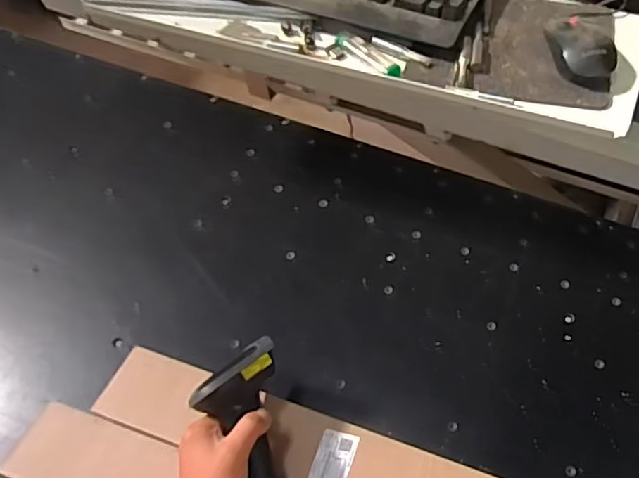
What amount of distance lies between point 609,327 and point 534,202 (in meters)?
0.216

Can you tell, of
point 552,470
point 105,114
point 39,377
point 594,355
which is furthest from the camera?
point 105,114

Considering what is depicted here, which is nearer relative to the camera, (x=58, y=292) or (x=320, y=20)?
(x=320, y=20)

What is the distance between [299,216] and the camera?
821mm

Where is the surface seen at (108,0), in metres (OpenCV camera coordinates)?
(-0.222, -0.262, 0.766)

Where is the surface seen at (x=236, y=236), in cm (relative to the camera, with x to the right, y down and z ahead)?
(-9.9, 0.3, 82.2)

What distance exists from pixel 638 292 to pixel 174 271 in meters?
0.612

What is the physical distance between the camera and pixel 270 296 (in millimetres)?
757

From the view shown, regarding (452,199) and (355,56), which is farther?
(452,199)

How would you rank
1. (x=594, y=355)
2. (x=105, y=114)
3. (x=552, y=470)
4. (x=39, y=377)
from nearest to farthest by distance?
(x=552, y=470) → (x=594, y=355) → (x=39, y=377) → (x=105, y=114)

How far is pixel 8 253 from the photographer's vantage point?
87.4cm

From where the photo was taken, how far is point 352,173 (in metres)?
0.846

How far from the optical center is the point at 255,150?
2.977ft

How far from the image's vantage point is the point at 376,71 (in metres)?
0.643

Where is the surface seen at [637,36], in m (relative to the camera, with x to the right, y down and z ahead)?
(0.362, -0.230, 0.610)

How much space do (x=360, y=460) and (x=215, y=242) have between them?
36.9 centimetres

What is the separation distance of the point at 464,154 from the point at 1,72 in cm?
80.6

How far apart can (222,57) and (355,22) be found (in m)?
1.081

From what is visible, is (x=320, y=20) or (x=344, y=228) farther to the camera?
(x=344, y=228)

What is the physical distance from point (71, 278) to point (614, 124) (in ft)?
2.295

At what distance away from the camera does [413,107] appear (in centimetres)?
117.6

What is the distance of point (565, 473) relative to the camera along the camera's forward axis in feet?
1.793

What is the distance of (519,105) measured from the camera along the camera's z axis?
57.3cm
